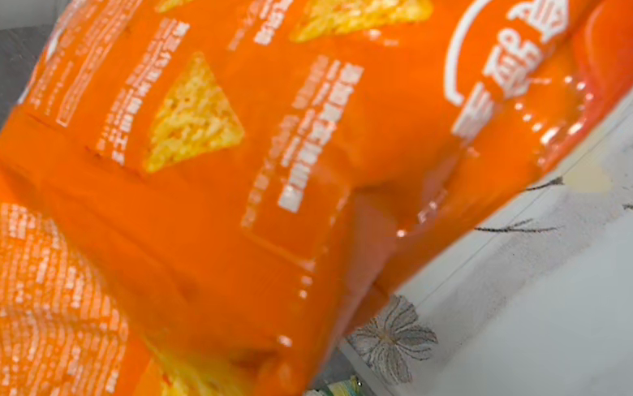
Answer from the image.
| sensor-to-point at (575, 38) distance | 9.1 centimeters |
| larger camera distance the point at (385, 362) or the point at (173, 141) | The point at (385, 362) |
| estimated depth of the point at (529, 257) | 55.6 centimeters |
